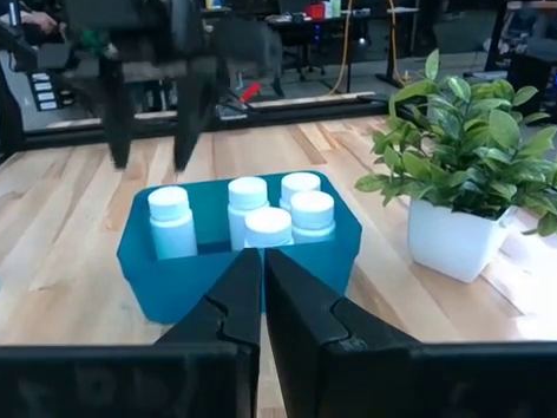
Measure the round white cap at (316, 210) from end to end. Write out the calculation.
Actual size ≈ 3.4 cm
Opposite edges: (290, 210), (333, 210)
Size in pixels = 333 - 290 = 43 px
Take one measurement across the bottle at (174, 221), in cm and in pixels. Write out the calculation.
Actual size ≈ 3.9 cm
Opposite edges: (150, 225), (192, 219)
Size in pixels = √((192 - 150)² + (225 - 219)²) = 42 px
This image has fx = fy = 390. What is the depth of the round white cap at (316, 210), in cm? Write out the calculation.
Distance from the camera = focal length × actual size / size in pixels = 390 × 3.4 / 43 = 30.8 cm
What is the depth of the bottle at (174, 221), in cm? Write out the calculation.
Distance from the camera = focal length × actual size / size in pixels = 390 × 3.9 / 42 = 36.2 cm
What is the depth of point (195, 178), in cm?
56.6
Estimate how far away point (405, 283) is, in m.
0.335
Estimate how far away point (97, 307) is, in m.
0.339
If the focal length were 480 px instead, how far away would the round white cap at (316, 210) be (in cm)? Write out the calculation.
Distance from the camera = focal length × actual size / size in pixels = 480 × 3.4 / 43 = 38.0 cm
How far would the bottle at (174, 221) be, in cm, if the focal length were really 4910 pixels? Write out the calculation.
Distance from the camera = focal length × actual size / size in pixels = 4910 × 3.9 / 42 = 455.9 cm
